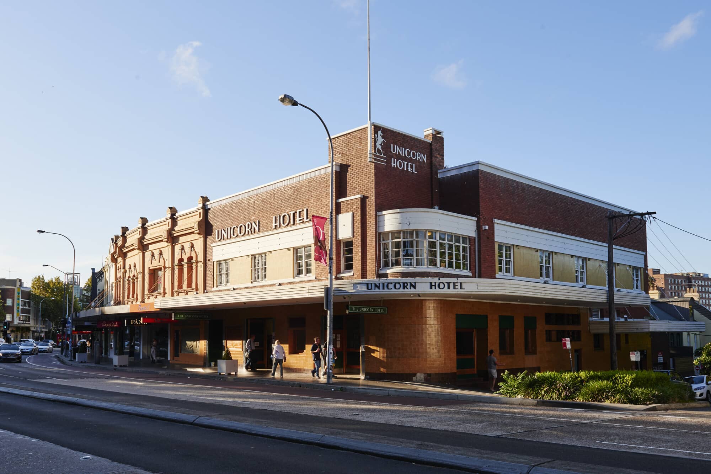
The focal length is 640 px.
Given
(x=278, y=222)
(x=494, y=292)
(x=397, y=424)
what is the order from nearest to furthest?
(x=397, y=424), (x=494, y=292), (x=278, y=222)

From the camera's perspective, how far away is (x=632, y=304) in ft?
118

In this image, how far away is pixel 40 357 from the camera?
2756 inches

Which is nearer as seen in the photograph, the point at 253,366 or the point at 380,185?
the point at 380,185

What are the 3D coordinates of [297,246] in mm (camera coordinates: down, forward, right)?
(500, 32375, -2900)

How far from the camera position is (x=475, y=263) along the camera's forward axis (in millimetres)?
30297

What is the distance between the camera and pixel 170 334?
42.8m

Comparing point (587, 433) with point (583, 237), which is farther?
point (583, 237)

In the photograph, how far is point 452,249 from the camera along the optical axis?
1146 inches

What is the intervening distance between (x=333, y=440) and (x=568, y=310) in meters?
29.0

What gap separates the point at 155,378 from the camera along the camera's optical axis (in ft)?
100

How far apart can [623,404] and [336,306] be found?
591 inches

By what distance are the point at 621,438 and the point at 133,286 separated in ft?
144

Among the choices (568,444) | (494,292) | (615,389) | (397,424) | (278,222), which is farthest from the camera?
(278,222)

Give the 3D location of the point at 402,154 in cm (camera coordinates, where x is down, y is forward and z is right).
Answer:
(-392, 3077, 223)

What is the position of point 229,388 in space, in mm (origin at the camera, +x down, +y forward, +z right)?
(5754, 24562, -4813)

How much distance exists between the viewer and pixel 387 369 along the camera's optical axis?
1105 inches

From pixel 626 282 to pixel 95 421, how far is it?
35404 millimetres

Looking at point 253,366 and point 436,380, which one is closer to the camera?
point 436,380

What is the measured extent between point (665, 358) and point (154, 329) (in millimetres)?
37705

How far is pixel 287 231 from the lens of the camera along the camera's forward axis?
32938 millimetres

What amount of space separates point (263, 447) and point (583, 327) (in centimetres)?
3161

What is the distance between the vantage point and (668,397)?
63.7 feet
